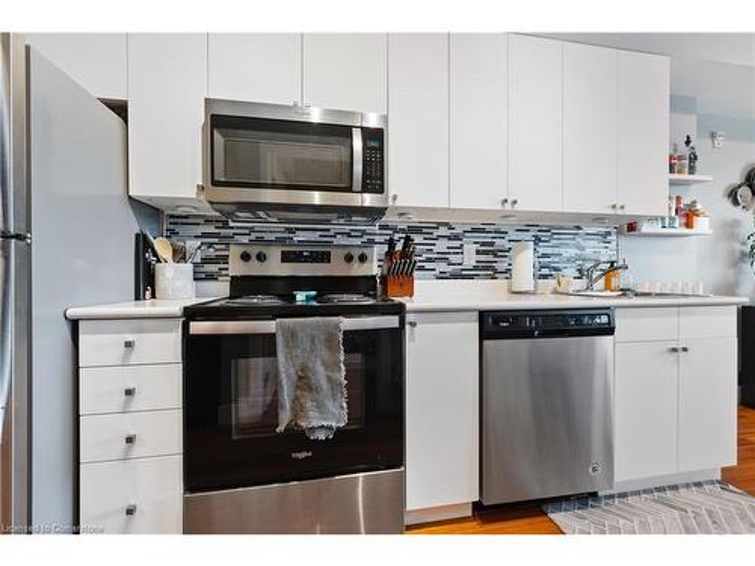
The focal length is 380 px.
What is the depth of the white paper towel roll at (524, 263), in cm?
217.4
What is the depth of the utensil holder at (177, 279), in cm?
172.8
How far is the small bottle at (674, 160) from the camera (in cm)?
246.3
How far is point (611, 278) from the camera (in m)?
2.332
